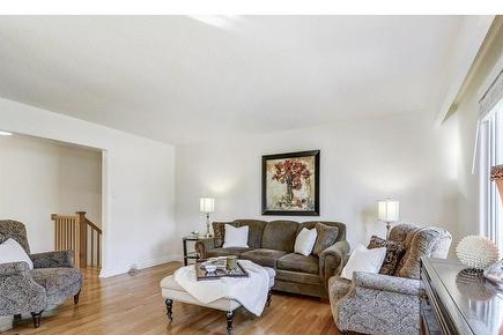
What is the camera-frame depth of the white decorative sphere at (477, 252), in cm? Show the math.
Opposite edges: (455, 252), (499, 252)
Real size across the line of sight ≈ 17.2 cm
Size in the image = 499 - 455 = 44 px
Focal length ≈ 270 px
Distance = focal length * real size / size in the image = 270 * 17.2 / 44 = 105.5 cm
